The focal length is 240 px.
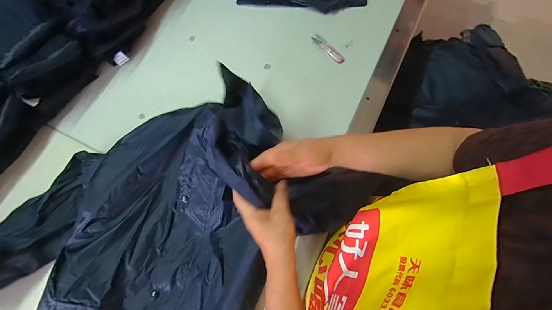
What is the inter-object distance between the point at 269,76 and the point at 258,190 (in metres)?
0.353

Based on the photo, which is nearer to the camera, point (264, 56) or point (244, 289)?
point (244, 289)

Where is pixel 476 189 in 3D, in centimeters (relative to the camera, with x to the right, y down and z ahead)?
(17.4, 3.0, 20.8)

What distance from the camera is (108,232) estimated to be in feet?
1.526

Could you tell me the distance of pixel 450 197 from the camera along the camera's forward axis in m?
0.227

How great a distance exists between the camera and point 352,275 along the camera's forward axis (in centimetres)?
27.2

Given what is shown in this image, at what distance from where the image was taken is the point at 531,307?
0.485 feet

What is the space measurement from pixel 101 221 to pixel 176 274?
180 millimetres

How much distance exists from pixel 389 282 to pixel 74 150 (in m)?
0.684

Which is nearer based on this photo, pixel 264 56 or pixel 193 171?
pixel 193 171

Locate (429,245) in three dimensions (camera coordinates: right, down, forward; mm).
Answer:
(140, 83, 219)

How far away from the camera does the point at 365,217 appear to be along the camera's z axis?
29.7cm

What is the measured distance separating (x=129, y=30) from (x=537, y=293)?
79.1cm

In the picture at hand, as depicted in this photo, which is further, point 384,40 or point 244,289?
point 384,40

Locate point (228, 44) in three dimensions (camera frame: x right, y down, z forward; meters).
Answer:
(-0.120, -0.282, 0.611)

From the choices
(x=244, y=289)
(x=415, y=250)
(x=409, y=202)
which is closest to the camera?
(x=415, y=250)

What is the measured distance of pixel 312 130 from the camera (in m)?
0.543

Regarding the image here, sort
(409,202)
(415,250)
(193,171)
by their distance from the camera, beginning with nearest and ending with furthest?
(415,250) < (409,202) < (193,171)

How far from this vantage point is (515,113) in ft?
2.612

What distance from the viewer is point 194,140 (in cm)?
44.5

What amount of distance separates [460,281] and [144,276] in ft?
1.678

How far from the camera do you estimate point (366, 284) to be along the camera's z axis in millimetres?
246

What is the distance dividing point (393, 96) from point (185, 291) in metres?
0.866
